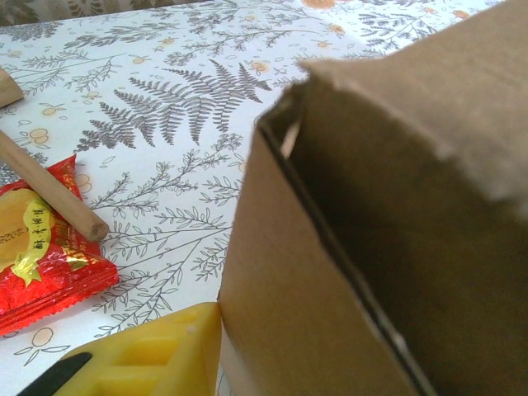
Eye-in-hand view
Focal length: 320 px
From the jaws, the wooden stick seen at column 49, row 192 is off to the left as seen in the photo.
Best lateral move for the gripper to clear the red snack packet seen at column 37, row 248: right.
